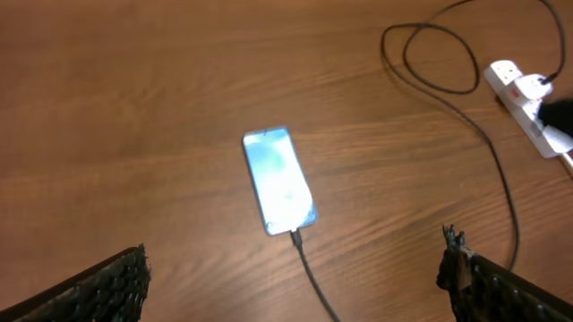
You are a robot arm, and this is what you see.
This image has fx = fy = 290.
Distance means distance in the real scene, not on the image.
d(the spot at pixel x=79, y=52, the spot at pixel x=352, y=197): 50.6 cm.
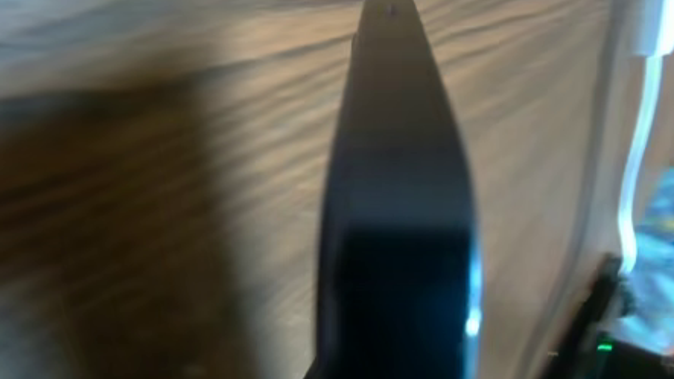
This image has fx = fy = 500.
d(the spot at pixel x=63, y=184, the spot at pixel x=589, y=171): 41.3 cm.
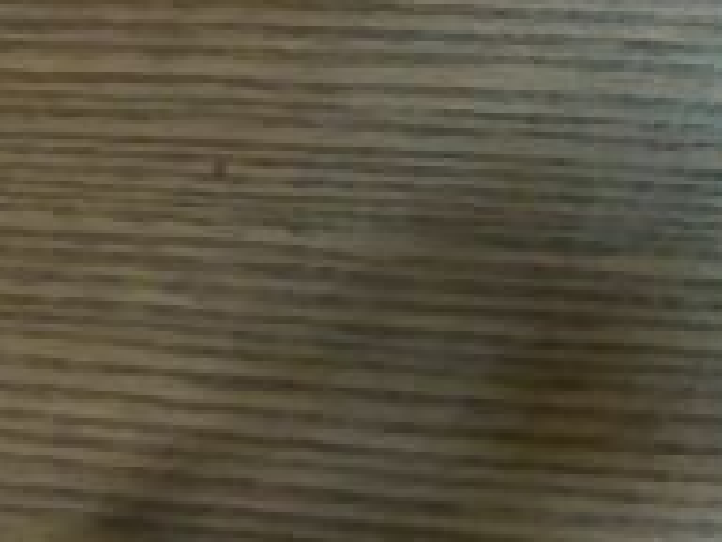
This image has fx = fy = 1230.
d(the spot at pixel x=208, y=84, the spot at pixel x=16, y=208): 3.2 cm.
